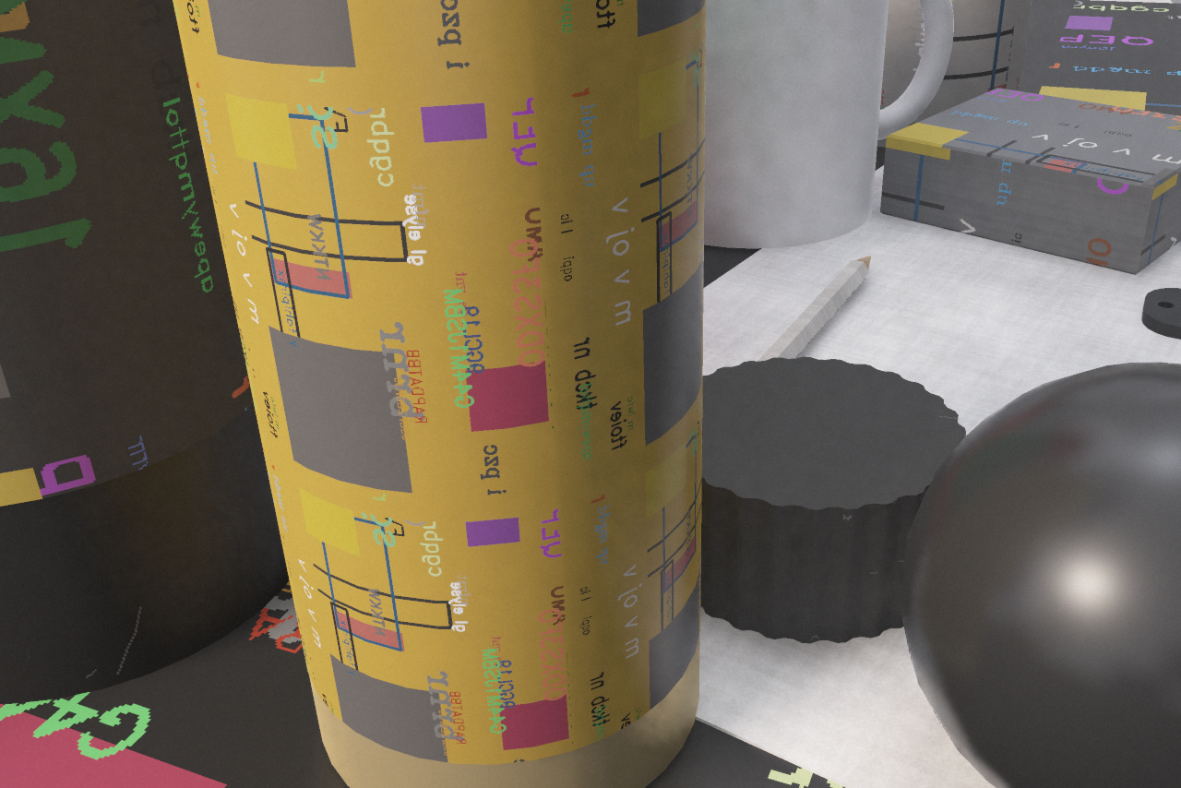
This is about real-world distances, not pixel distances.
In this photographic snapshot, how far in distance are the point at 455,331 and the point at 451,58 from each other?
0.031m

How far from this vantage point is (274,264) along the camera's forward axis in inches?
5.36

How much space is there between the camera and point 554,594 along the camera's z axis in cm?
15.3

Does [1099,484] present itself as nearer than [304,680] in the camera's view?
Yes

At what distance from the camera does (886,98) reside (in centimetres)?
46.9

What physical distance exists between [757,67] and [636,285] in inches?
8.89

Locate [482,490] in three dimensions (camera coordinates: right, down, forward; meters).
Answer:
(-0.013, 0.012, 0.143)

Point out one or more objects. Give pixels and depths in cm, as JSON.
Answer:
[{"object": "box", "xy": [1043, 176], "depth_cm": 35.0}]

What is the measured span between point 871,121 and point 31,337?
0.273m

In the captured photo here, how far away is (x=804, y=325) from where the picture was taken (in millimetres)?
306

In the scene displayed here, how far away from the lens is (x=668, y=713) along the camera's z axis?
17.9cm

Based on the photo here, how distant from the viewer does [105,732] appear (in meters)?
0.196

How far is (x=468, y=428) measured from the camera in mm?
139

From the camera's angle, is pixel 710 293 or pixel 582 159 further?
pixel 710 293

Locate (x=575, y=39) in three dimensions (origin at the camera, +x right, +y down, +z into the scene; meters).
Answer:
(-0.002, -0.037, 0.122)

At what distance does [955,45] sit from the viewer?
17.87 inches

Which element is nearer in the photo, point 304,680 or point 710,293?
point 304,680

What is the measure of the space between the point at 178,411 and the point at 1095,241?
10.64 inches
